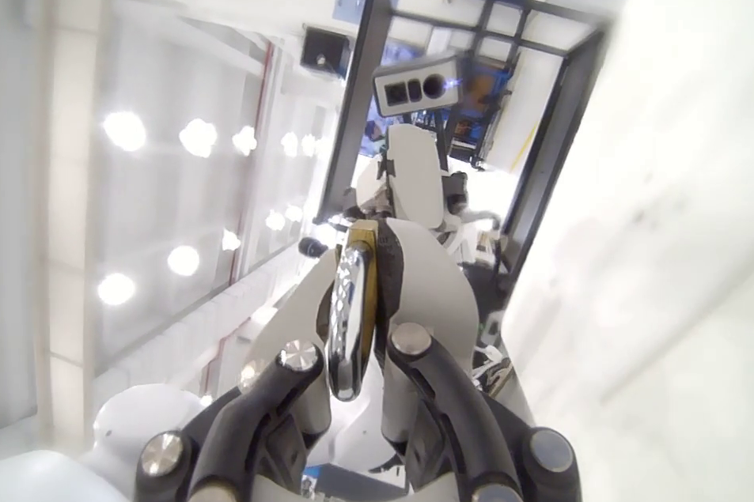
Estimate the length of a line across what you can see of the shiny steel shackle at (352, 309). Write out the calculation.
True size ~ 1.3 cm
Endpoints: (330, 308), (375, 312)
Apparent size = sqrt((375 - 330)**2 + (312 - 308)**2) = 45 px
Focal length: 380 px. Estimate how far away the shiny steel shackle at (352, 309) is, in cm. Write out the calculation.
Depth = focal length * true size / apparent size = 380 * 1.3 / 45 = 11.0 cm
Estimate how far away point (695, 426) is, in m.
0.19
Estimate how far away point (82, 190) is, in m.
3.27
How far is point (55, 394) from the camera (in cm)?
375.6
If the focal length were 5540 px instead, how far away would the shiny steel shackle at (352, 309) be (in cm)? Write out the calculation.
Depth = focal length * true size / apparent size = 5540 * 1.3 / 45 = 160.0 cm
